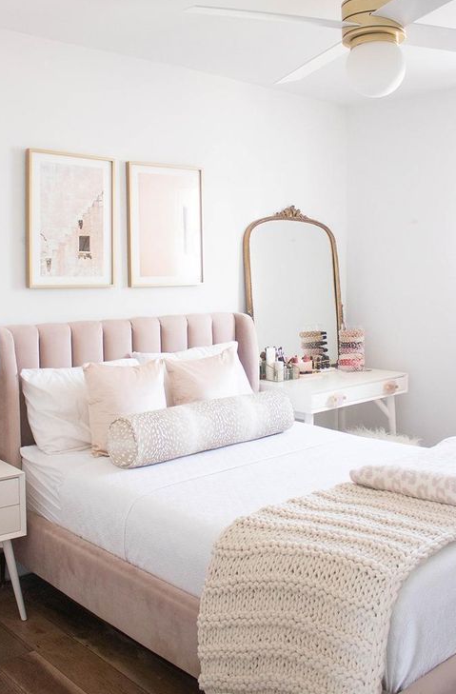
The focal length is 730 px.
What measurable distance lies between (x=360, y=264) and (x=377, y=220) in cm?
32

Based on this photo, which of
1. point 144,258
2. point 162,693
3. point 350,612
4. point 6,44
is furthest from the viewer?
point 144,258

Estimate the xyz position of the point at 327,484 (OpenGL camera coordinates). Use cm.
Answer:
(35, -49, -260)

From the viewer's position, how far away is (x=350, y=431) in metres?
4.80

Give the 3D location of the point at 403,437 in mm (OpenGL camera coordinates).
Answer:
(1044, -538, -4374)

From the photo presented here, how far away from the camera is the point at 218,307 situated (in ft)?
13.8

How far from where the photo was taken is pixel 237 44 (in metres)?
3.45

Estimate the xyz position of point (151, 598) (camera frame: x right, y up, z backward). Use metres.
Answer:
(-0.24, -0.80, -2.35)

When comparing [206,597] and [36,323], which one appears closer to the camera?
[206,597]

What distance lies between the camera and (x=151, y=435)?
2824 mm

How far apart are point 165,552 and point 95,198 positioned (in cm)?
190

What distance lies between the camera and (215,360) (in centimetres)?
353

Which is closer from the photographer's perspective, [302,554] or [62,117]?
[302,554]

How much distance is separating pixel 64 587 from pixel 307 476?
105 centimetres

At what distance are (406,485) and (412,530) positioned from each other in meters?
0.29

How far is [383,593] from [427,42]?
1705mm

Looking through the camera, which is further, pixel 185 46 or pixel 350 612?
pixel 185 46

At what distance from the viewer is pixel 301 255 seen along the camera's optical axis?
464 centimetres

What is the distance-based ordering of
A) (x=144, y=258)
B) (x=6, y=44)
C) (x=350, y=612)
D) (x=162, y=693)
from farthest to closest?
1. (x=144, y=258)
2. (x=6, y=44)
3. (x=162, y=693)
4. (x=350, y=612)

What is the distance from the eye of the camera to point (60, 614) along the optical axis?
3.00 m

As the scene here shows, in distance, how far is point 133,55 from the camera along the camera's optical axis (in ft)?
11.9

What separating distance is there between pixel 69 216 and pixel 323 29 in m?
1.44

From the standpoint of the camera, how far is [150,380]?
3.19m
